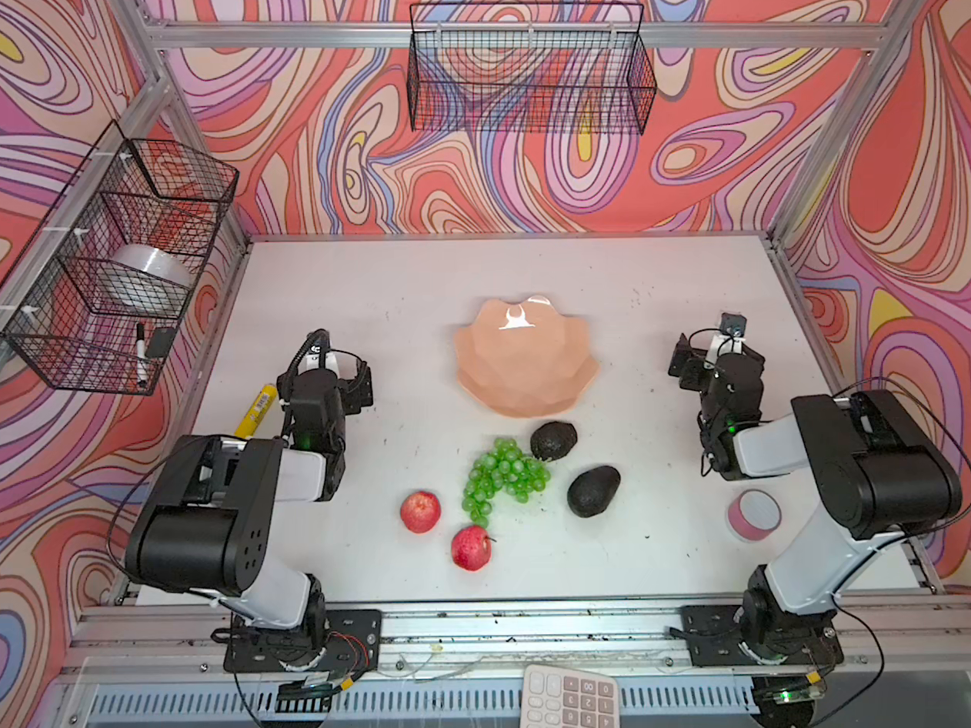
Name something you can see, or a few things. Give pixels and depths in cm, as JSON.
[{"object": "silver tape roll in basket", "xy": [161, 272], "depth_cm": 74.9}]
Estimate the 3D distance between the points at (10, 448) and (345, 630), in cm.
46.7
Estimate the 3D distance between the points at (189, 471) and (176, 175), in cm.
68.1
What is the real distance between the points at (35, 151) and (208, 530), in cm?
56.0
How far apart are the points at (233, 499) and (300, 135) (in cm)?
78.5
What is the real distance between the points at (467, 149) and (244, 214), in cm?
50.8
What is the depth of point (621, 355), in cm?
105.3
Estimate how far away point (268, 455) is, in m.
0.501
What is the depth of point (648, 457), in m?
0.918
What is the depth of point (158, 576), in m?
0.448
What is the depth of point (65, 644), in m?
0.741
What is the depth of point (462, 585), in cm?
79.2
